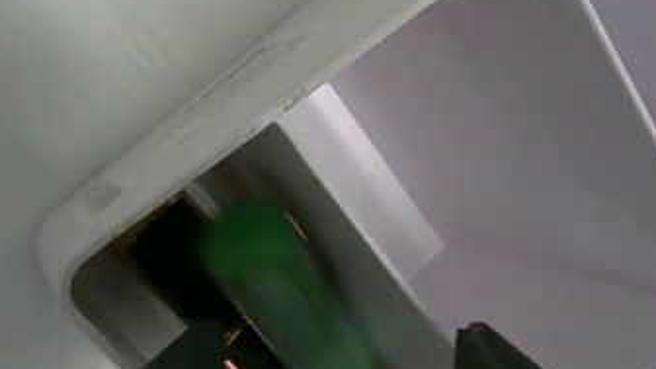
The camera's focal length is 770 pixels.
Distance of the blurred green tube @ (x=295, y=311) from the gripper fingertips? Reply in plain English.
The Euclidean distance from the gripper fingertips to the blurred green tube @ (x=295, y=311) is 41 mm.
